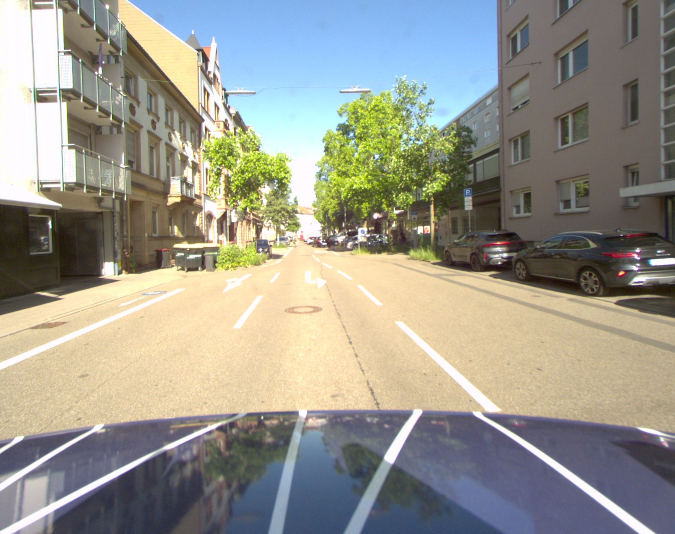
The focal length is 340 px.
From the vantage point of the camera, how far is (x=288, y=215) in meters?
42.3

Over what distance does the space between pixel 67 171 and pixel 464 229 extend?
90.8 ft

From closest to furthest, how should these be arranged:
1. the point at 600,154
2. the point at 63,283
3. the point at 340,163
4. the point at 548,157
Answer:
the point at 63,283, the point at 600,154, the point at 548,157, the point at 340,163

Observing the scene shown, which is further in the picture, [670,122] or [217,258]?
[217,258]

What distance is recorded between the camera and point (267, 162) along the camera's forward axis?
17.4m

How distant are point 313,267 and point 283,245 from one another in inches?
1061

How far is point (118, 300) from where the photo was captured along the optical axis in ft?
31.3

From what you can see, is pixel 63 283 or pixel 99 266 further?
pixel 99 266

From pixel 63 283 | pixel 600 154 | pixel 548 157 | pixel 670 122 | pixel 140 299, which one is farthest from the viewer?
pixel 548 157

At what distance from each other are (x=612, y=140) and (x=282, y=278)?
12.9 metres

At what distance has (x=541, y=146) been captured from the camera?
16320 millimetres

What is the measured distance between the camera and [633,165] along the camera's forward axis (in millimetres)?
12136

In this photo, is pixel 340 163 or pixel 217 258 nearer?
pixel 217 258

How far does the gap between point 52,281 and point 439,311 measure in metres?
11.6

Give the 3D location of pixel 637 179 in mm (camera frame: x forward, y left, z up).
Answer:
(12472, -10081, 3032)

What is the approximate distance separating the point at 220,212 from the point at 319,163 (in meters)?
38.2

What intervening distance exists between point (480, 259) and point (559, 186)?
567 cm

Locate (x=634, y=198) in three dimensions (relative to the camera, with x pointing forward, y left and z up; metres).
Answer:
(11.03, -8.78, 2.09)

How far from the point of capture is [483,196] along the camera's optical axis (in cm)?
2168

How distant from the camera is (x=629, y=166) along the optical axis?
485 inches

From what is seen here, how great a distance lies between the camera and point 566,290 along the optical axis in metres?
10.1

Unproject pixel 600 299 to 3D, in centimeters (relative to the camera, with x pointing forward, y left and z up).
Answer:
(832, -579, -68)

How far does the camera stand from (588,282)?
8583 millimetres
